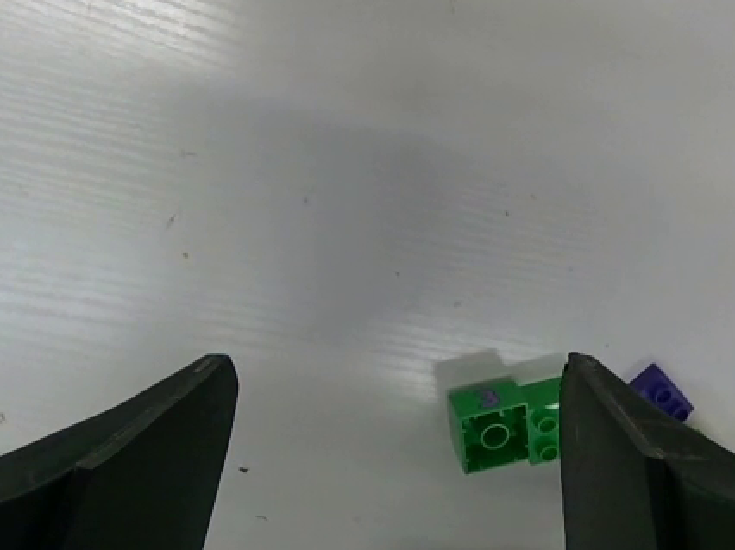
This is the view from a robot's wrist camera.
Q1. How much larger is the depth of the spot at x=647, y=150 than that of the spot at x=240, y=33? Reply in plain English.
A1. The spot at x=647, y=150 is farther by 3.7 centimetres.

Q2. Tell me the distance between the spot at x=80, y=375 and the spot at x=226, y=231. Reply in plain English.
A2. The distance is about 8.6 centimetres.

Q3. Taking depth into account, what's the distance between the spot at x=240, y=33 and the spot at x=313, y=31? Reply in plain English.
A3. roughly 2.5 centimetres

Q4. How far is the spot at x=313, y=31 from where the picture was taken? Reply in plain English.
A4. 24.3 centimetres.

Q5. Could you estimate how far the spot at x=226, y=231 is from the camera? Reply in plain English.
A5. Around 26.5 centimetres.

